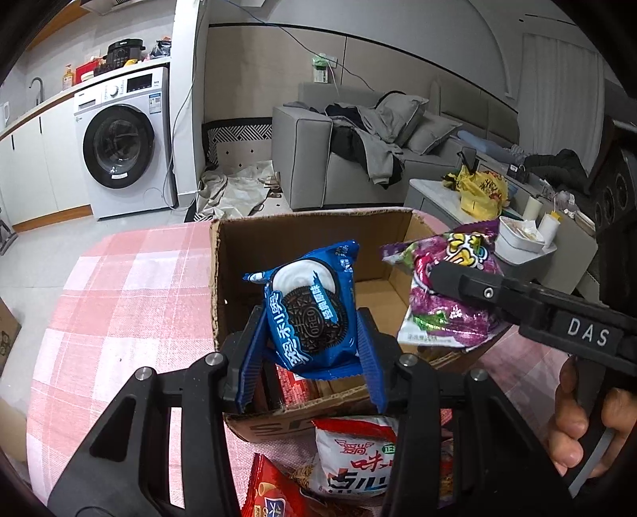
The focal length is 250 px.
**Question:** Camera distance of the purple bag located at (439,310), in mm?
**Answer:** 138mm

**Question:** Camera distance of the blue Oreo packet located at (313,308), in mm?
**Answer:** 128mm

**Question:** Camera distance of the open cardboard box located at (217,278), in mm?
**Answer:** 173mm

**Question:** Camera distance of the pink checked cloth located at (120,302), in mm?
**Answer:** 271mm

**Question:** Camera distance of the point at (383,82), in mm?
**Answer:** 1929mm

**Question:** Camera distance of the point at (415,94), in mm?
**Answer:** 2048mm

